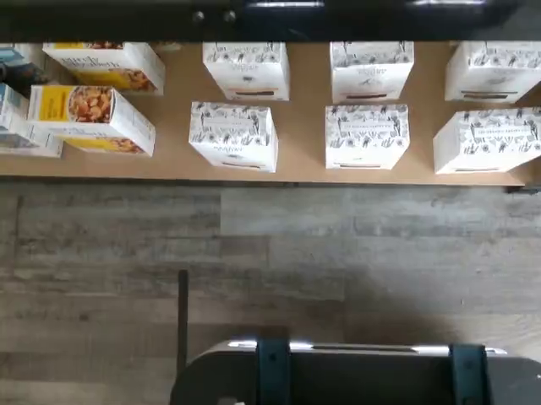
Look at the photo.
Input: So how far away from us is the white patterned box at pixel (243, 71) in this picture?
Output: Around 0.856 metres.
